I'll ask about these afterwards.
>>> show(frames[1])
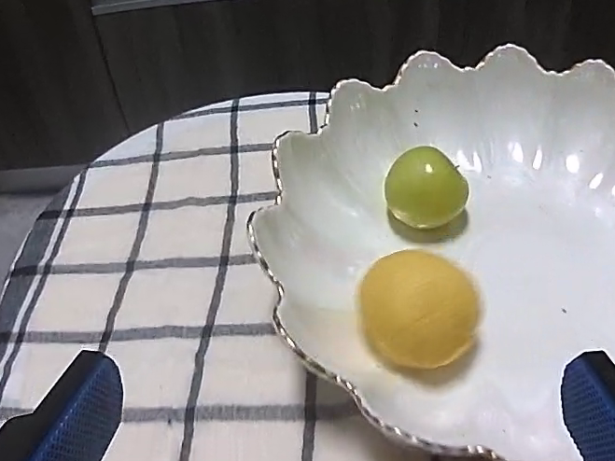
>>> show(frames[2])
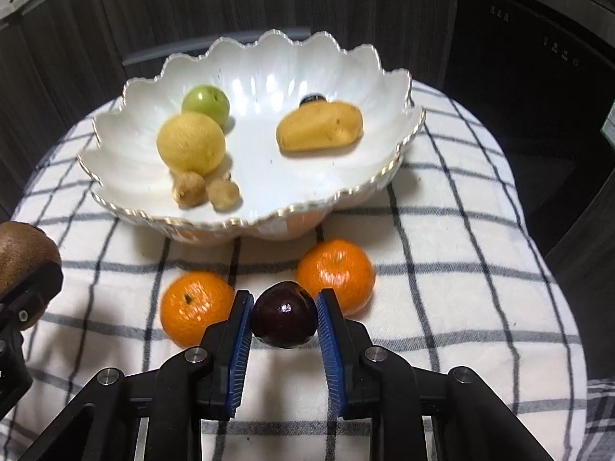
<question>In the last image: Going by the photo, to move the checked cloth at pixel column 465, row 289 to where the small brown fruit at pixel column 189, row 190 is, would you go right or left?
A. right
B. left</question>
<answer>B</answer>
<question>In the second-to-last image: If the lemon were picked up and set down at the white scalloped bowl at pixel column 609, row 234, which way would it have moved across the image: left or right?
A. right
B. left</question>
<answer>A</answer>
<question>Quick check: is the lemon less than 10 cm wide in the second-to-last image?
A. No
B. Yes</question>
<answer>B</answer>
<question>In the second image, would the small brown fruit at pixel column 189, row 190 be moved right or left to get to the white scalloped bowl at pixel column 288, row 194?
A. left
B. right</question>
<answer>B</answer>
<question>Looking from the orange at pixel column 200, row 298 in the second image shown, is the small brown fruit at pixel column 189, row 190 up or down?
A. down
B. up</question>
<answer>B</answer>
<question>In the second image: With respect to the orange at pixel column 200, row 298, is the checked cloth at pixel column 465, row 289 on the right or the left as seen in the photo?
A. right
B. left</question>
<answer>A</answer>
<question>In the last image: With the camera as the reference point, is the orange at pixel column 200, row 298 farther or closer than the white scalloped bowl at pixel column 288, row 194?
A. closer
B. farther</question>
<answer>A</answer>
